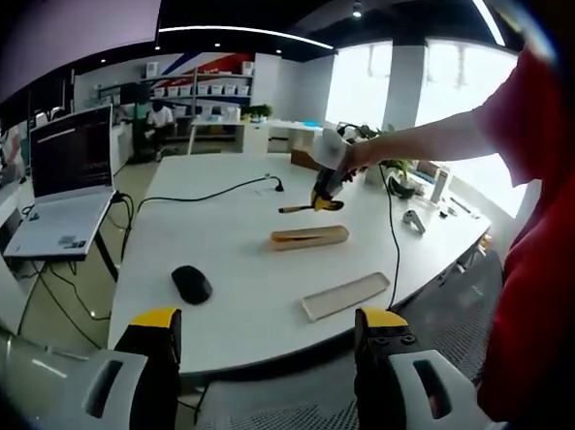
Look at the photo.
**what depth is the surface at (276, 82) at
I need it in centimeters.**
495.4 cm.

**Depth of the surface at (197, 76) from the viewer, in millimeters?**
4124 mm.

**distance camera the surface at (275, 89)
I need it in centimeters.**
503.2 cm.

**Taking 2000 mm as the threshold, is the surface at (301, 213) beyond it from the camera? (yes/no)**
No.

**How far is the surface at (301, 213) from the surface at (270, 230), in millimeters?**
155 mm.

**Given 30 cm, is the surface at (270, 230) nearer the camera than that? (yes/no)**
No.

